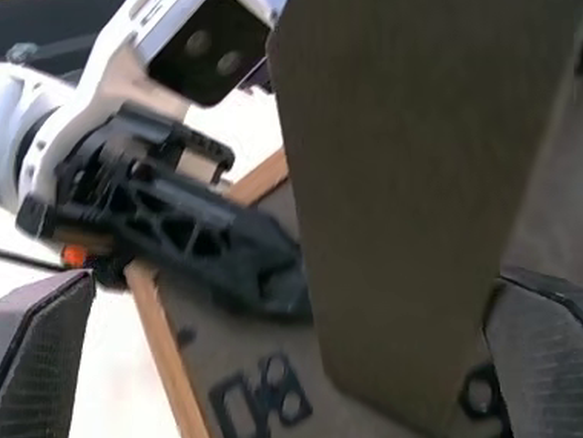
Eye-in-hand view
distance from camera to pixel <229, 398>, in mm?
176 mm.
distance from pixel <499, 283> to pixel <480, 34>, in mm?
37 mm.
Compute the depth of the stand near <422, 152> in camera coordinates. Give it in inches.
3.7 in.
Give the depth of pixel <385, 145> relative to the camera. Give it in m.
0.096 m.
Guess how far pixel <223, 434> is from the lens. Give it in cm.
17.5 cm.
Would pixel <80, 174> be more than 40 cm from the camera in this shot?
No.
